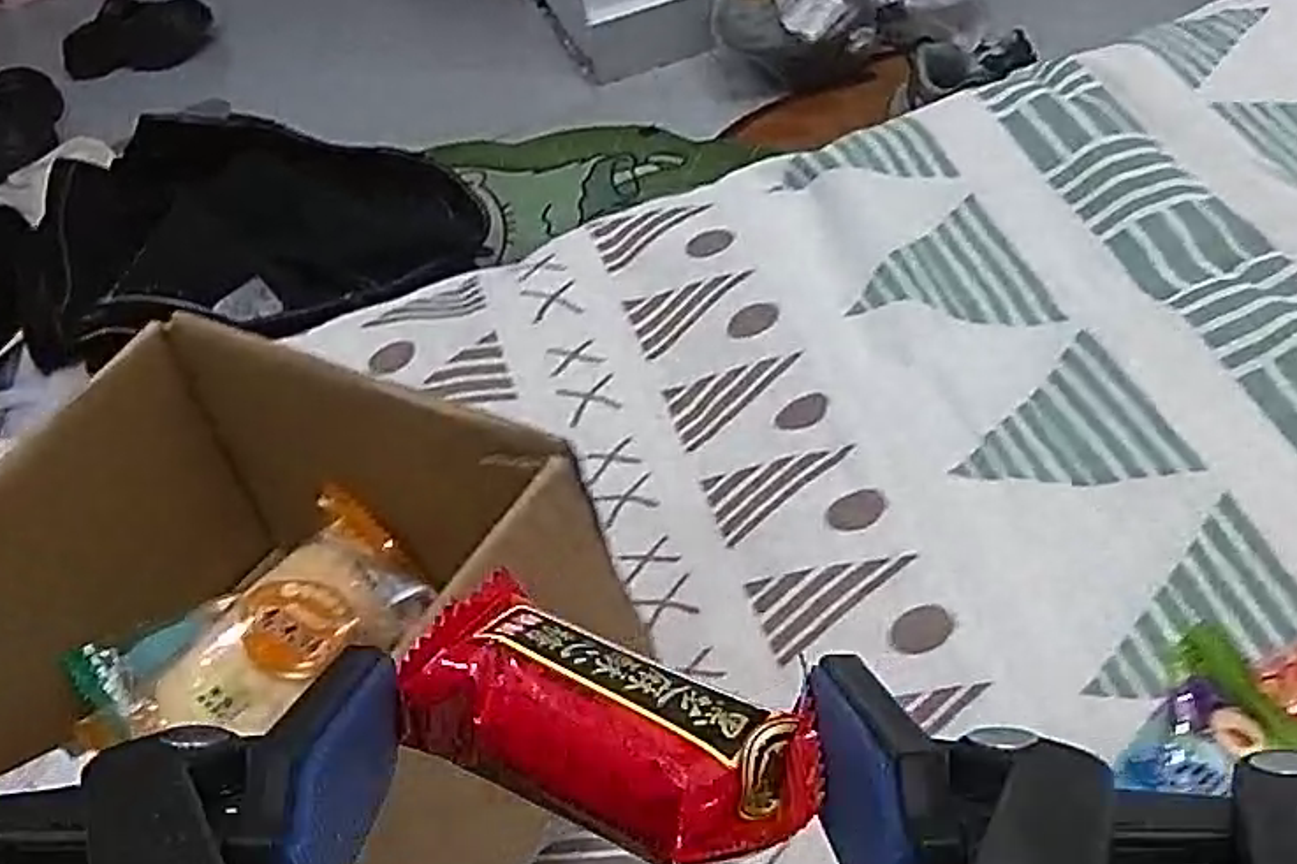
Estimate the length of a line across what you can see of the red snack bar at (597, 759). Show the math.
True size ≈ 1.9 cm
Edges: (569, 818), (647, 660)
Apparent size = √((647 − 569)² + (818 − 660)²) = 176 px
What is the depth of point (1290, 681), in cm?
28.7
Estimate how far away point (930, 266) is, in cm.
46.1
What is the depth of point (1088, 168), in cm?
47.7
